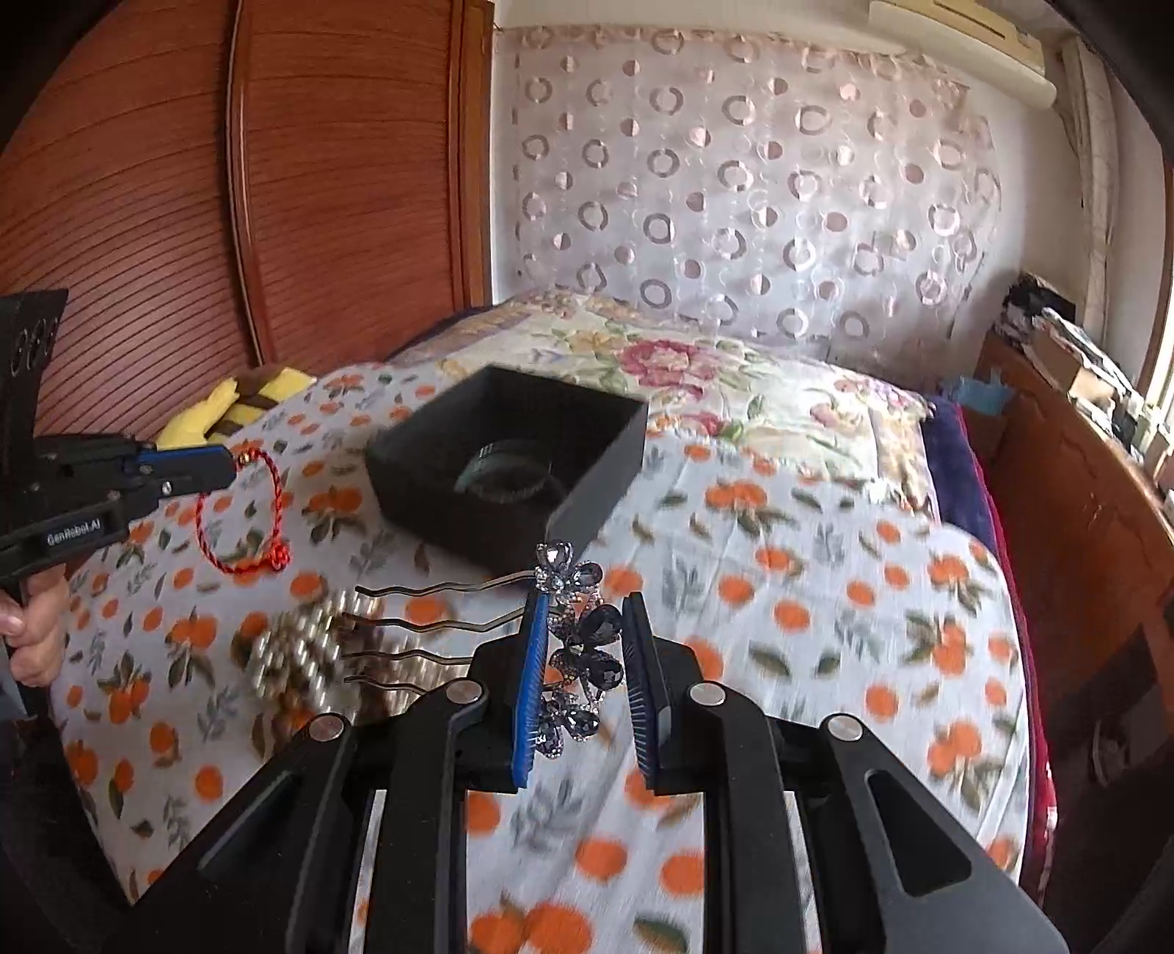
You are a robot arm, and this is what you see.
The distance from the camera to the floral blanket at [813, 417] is 940 mm.
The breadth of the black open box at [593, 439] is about 152 mm.
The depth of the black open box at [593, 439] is 305 mm.
